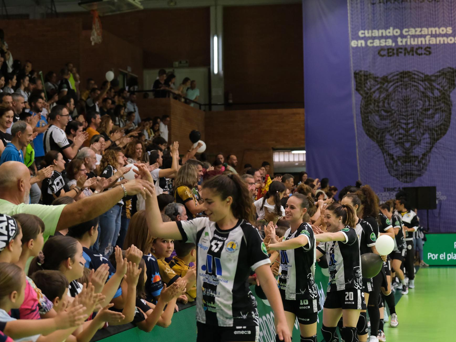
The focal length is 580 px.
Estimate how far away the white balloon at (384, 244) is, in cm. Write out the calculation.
Edges: (384, 234), (384, 255)
Physical size ≈ 25.9 cm
Size in pixels = 255 - 234 = 21 px
Distance from the camera = focal length · physical size / size in pixels = 580 · 25.9 / 21 = 715.3 cm
